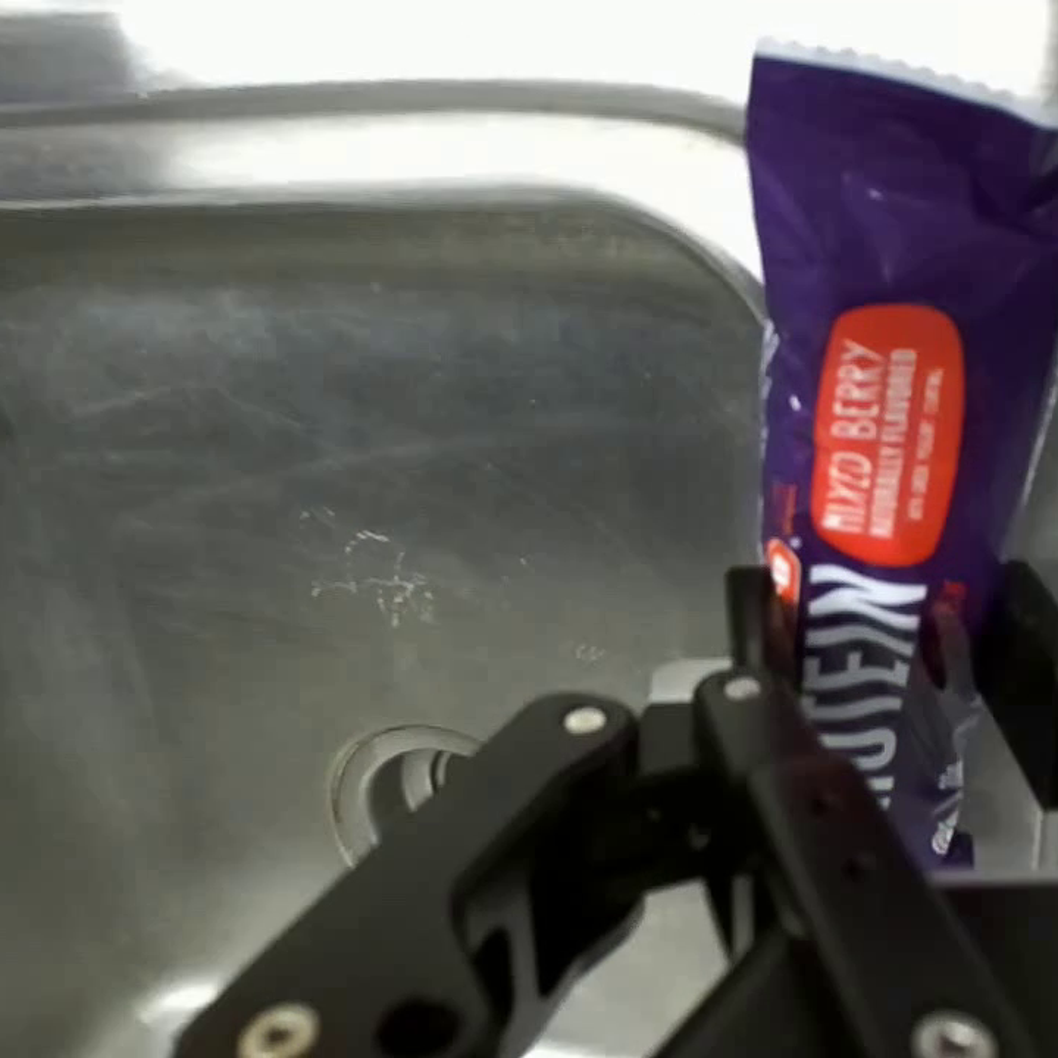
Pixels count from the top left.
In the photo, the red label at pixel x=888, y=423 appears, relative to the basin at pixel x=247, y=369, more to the right.
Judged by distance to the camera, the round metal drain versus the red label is farther.
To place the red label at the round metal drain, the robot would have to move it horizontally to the left in the image.
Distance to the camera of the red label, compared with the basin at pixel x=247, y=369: closer.
